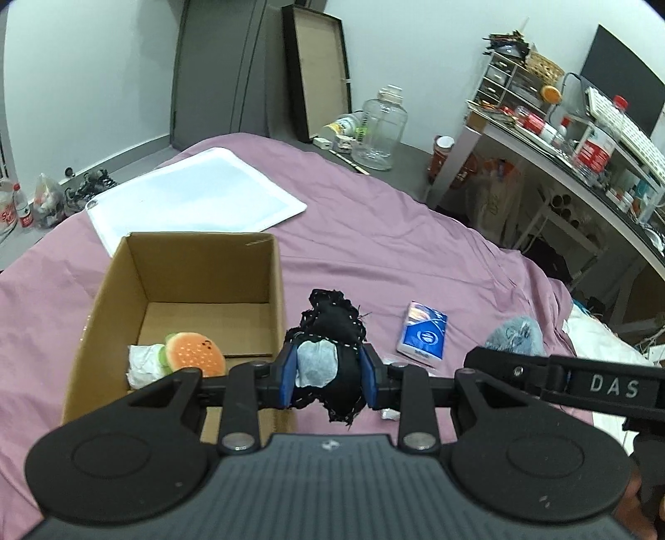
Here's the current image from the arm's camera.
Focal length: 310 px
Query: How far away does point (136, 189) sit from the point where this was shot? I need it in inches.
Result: In camera coordinates, point (136, 189) has a depth of 16.8 in.
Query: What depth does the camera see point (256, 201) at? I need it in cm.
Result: Point (256, 201) is at a depth of 47.5 cm.
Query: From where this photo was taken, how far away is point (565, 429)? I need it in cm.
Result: Along the camera's viewing axis, point (565, 429) is 5.2 cm out.
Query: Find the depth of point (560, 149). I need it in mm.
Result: Measured from the camera, point (560, 149) is 570 mm away.
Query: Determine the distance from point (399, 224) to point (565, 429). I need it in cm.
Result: Point (399, 224) and point (565, 429) are 49.5 cm apart.
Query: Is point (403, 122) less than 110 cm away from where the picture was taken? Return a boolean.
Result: True
